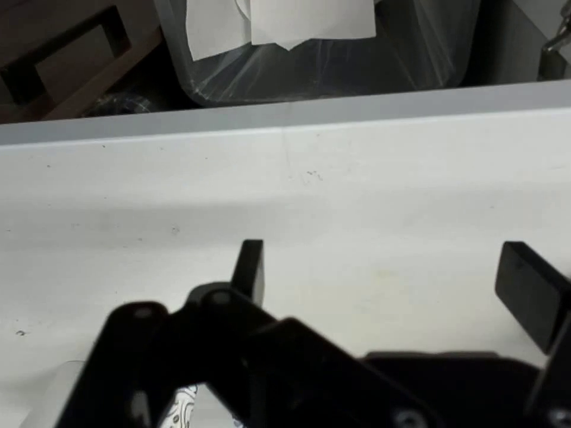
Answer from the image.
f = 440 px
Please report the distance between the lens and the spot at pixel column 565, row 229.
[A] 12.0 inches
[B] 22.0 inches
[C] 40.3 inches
A
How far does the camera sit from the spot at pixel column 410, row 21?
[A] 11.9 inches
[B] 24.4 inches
B
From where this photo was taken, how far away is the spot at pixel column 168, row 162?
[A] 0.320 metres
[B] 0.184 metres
A
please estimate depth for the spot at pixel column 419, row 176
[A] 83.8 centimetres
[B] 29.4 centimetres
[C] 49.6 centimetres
B
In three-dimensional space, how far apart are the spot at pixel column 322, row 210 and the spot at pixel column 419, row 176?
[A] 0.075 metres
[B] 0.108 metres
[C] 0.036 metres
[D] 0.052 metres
A
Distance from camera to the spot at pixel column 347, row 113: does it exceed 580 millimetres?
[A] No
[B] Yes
A
